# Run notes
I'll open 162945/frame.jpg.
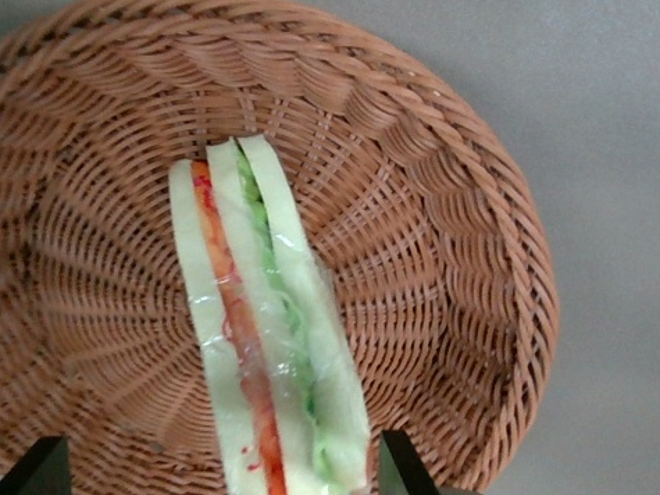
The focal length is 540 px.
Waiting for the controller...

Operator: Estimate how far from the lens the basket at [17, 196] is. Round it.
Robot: The camera sees the basket at [17, 196] at a depth of 0.25 m.
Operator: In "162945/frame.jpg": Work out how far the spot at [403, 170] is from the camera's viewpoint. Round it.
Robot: Seen from the camera, the spot at [403, 170] lies at a depth of 0.25 m.
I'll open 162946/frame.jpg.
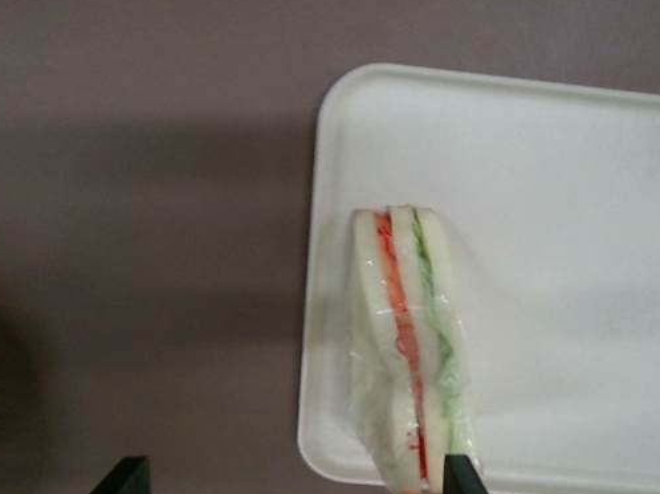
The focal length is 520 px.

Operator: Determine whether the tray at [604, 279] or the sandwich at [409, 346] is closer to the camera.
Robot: Of the sandwich at [409, 346] and the tray at [604, 279], the one nearer the lens is the sandwich.
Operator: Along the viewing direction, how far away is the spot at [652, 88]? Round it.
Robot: From where the picture was taken, the spot at [652, 88] is about 0.27 m away.
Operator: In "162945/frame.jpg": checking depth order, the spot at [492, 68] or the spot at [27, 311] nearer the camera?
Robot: Of the spot at [492, 68] and the spot at [27, 311], the camera is closer to the spot at [492, 68].
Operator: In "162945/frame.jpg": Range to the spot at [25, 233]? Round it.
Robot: In camera coordinates, the spot at [25, 233] has a depth of 0.26 m.
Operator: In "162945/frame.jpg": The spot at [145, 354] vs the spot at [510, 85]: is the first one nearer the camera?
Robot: no
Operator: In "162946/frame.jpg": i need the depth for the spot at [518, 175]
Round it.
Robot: The spot at [518, 175] has a depth from the camera of 0.28 m.
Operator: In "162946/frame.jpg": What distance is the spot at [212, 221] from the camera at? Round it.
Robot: The range from the camera to the spot at [212, 221] is 0.31 m.
